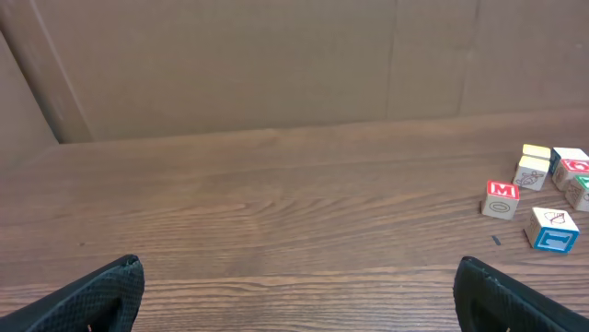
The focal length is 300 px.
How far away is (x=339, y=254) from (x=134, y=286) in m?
0.254

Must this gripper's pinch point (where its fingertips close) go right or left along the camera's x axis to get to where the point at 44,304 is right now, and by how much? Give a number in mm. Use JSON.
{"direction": "left", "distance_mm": 53}

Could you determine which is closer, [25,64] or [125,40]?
[125,40]

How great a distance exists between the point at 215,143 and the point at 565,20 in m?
0.665

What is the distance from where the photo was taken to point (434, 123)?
1.899 feet

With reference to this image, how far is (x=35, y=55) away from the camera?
23.52 inches

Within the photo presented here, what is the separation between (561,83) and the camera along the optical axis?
1.879ft

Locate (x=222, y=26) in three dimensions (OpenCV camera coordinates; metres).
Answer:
(-0.134, -0.257, 0.545)

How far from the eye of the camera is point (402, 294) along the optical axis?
269 mm

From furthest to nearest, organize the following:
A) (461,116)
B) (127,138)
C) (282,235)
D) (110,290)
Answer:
(127,138) → (461,116) → (282,235) → (110,290)

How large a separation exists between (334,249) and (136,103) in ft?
1.766

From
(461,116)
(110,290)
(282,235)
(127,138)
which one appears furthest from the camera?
(127,138)

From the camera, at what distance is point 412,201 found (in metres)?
0.382

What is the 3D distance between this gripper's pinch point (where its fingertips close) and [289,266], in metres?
0.224

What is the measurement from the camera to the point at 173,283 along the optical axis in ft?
0.986

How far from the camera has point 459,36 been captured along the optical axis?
53.6 centimetres

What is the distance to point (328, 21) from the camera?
20.89 inches

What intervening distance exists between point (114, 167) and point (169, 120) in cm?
16.2

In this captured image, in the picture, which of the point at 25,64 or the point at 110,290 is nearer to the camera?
the point at 110,290

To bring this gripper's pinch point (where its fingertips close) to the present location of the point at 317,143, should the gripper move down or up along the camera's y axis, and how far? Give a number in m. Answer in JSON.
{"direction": "up", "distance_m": 0.076}

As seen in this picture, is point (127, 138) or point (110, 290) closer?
point (110, 290)

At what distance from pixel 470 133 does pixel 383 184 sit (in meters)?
0.237

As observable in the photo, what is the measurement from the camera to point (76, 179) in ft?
1.656

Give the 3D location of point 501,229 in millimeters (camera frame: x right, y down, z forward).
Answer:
(228, 69, 328)

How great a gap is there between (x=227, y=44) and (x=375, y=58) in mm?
279

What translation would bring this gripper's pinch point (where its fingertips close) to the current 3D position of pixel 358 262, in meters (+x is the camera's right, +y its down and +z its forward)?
(0.065, 0.064, 0.210)

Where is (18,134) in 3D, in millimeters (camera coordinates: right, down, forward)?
(-561, -66, 601)
